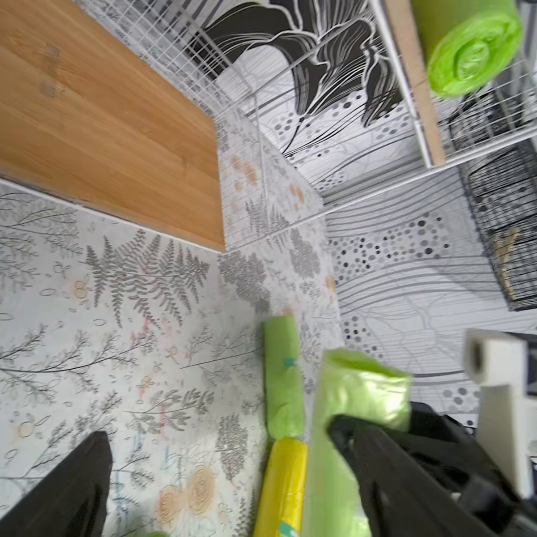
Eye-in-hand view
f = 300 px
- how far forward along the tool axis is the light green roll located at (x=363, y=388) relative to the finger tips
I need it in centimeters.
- 8.6 centimeters ahead.
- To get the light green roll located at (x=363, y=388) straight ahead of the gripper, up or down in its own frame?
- Move down.
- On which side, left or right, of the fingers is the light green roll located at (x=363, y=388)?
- Right, I think.
